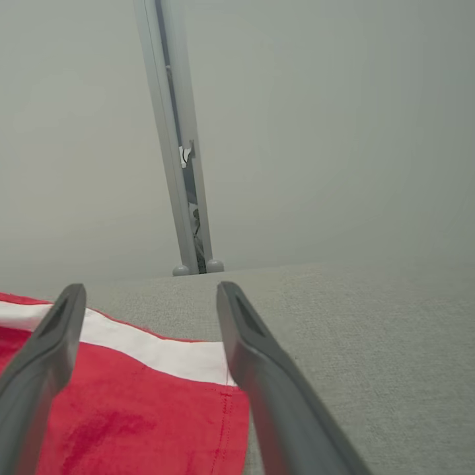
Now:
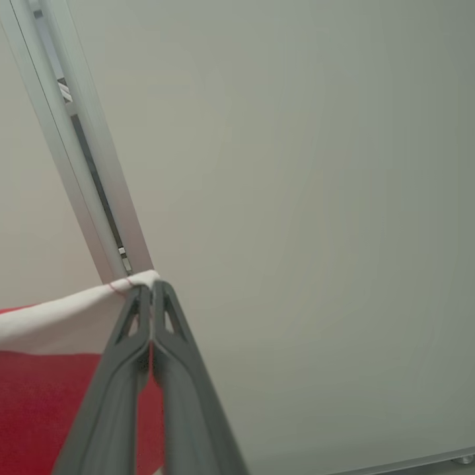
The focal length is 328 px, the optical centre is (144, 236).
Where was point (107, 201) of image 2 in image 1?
[169, 59]
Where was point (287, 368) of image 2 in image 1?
[283, 205]
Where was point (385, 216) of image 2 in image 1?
[372, 86]
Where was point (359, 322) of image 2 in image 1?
[341, 171]
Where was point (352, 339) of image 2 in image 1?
[334, 185]
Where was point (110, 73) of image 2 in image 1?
out of view
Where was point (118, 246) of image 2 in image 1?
[173, 98]
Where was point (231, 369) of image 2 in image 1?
[243, 203]
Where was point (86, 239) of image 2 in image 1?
[150, 89]
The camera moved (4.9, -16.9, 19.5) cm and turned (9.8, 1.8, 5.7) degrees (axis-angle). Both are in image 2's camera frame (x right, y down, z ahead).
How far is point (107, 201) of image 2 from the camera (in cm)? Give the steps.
In image 1: (169, 59)
Lens distortion: small
Corrected for the turn = (169, 59) rotated by (-9.8, -1.8, -5.7) degrees = (143, 125)
Shift in y = 125 - 201 = -76 px
Pixels from centre = 125 - 236 = -111 px
Depth = (focal length * move down - pixels from centre * move ahead) / shift = (328 * (-16.9) - (-111) * 19.5) / (-76) = (-5543.2 - (-2164.5)) / (-76) = -3378.7 / (-76) = 44.5 cm
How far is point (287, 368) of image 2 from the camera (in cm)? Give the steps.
In image 1: (283, 205)
Lens distortion: small
Corrected for the turn = (283, 205) rotated by (-9.8, -1.8, -5.7) degrees = (269, 248)
Shift in y = 248 - 368 = -120 px
Pixels from centre = 248 - 236 = 12 px
Depth = (focal length * move down - pixels from centre * move ahead) / shift = (328 * (-16.9) - 12 * 19.5) / (-120) = (-5543.2 - 234) / (-120) = -5777.2 / (-120) = 48.1 cm
